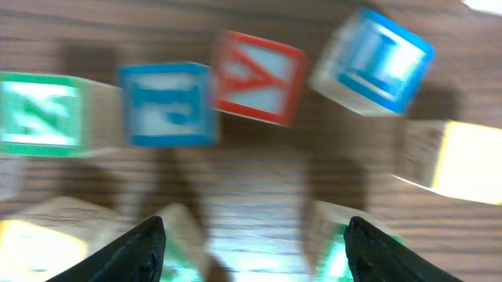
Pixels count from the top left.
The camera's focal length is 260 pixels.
Aiming the tool tip at the block at <375, 61> without moving forward requires 5 cm right and 6 cm up.
I can touch the blue-lettered cube at <169, 117> with my fingertips by moving 3 cm left, 4 cm up and 2 cm forward.
